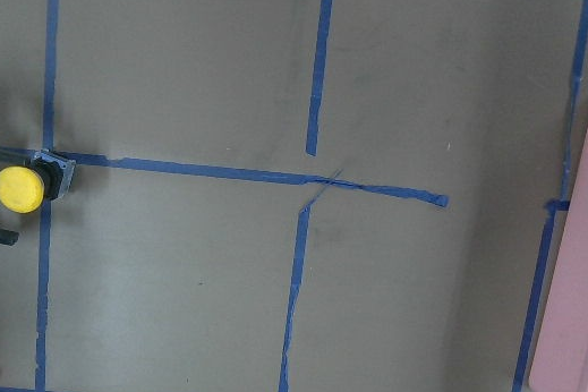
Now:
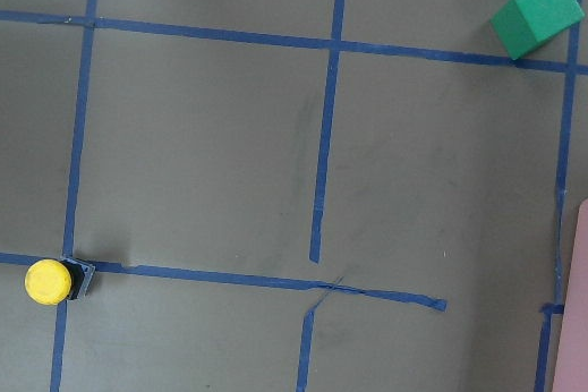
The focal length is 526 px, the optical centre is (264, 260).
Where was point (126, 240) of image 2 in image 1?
[109, 131]
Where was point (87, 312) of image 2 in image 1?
[72, 208]
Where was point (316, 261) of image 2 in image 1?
[313, 153]
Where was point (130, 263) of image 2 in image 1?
[115, 156]
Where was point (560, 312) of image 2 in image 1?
[564, 208]
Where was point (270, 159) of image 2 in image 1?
[263, 40]
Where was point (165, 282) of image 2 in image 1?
[153, 176]
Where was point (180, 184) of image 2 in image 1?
[166, 68]
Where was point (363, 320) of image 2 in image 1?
[360, 216]
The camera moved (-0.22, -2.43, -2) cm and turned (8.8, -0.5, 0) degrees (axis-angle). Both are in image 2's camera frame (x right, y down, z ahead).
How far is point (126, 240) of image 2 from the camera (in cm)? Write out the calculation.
Same point in image 1: (109, 131)
Lens distortion: small
Corrected for the turn = (109, 131) rotated by (-8.8, 0.5, 0) degrees = (118, 214)
Parallax in y = 214 − 240 = -26 px
Pixels from centre = 214 − 260 = -46 px
Depth = (focal length × move down − pixels from centre × move ahead) / parallax = (526 × (-2.43) − (-46) × (-2)) / (-26) = (-1278.18 − 92) / (-26) = -1370.18 / (-26) = 52.7 cm
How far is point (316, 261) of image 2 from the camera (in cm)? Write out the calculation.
Same point in image 1: (313, 153)
Lens distortion: small
Corrected for the turn = (313, 153) rotated by (-8.8, 0.5, 0) degrees = (317, 235)
Parallax in y = 235 − 261 = -26 px
Pixels from centre = 235 − 260 = -25 px
Depth = (focal length × move down − pixels from centre × move ahead) / parallax = (526 × (-2.43) − (-25) × (-2)) / (-26) = (-1278.18 − 50) / (-26) = -1328.18 / (-26) = 51.1 cm
